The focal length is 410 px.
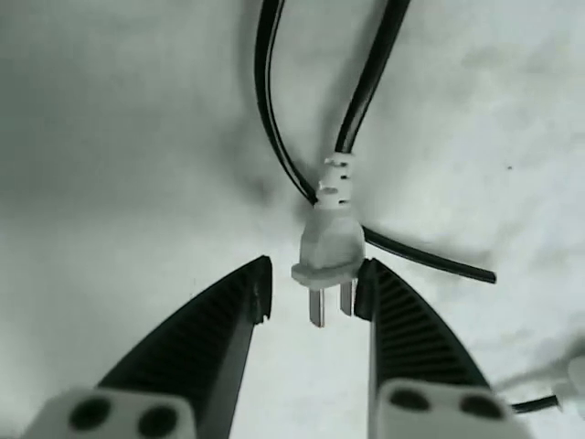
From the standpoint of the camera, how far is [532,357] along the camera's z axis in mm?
161

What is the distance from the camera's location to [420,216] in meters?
0.14

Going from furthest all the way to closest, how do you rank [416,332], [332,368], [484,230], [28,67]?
1. [332,368]
2. [484,230]
3. [28,67]
4. [416,332]

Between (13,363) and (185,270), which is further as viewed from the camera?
(13,363)

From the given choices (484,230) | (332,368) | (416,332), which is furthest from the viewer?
(332,368)

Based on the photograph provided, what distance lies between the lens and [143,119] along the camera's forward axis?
0.404 feet

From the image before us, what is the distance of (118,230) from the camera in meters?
0.14

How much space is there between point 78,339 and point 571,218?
181 mm

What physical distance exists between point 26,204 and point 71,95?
0.136 ft

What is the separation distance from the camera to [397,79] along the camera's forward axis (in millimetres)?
118

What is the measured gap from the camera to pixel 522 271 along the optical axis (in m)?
0.14

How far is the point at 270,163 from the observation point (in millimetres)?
129

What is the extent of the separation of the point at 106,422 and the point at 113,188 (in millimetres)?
81

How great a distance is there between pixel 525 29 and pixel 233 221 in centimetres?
10.0

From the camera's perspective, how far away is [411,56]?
11.5cm

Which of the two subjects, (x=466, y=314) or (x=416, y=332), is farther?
(x=466, y=314)

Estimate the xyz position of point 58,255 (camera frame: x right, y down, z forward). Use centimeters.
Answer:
(-7.9, 1.4, 14.4)

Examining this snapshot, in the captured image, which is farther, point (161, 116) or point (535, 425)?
point (535, 425)

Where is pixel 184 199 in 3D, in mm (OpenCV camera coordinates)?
(-34, -5, 135)

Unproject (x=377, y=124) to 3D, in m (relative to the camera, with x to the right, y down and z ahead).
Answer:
(0.027, -0.026, 0.123)

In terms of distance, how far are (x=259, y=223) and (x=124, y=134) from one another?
0.05 meters

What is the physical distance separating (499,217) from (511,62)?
0.05 meters

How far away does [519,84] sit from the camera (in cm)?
11.7
